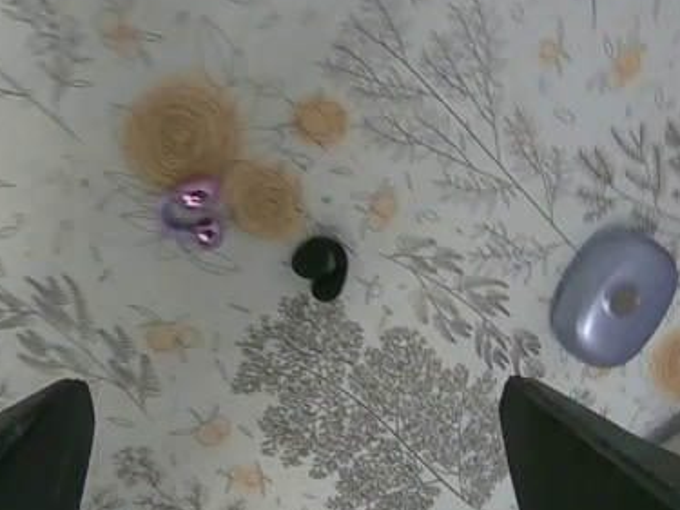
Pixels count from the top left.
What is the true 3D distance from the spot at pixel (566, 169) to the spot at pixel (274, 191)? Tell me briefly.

approx 5.4 inches

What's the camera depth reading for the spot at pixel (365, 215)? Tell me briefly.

Depth: 13.0 inches.

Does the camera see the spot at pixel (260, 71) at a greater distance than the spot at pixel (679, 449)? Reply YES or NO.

NO

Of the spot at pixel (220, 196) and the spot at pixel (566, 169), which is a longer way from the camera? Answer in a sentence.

The spot at pixel (566, 169) is further.

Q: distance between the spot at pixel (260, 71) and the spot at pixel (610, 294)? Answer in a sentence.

They're about 7.1 inches apart.

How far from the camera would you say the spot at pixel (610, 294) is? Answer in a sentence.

It's roughly 13.9 inches from the lens.

